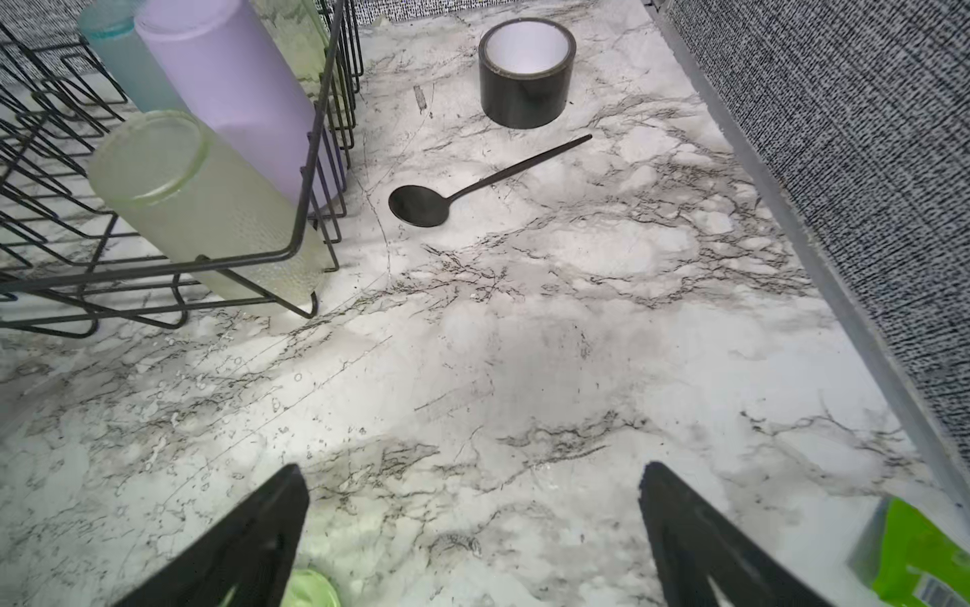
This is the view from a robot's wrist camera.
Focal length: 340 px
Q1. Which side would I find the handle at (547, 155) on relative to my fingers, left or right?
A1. Right.

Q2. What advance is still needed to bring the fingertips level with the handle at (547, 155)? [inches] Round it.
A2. 11 in.

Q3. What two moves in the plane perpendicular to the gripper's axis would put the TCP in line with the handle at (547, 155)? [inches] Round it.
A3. Right: 3 in, up: 2 in.

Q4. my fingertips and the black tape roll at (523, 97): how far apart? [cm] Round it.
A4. 32 cm.

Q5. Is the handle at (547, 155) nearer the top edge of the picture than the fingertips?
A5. Yes.

